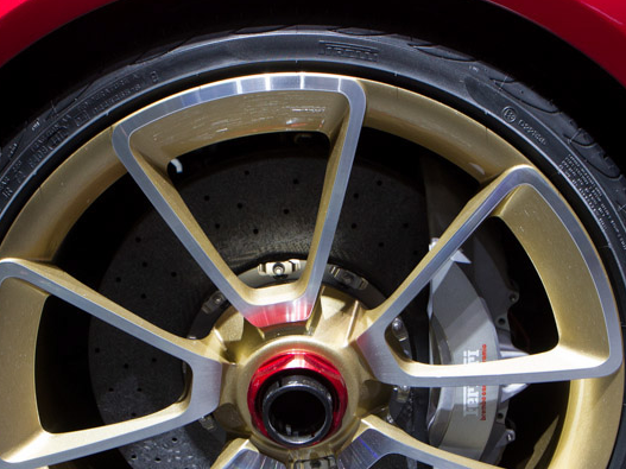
The distance from the camera to the silver brake caliper at (468,340) comes out to 106.2 centimetres.
The red hub nut is approximately 8.4 centimetres in width.
The gold alloy wheel sits 100.9 centimetres from the camera.
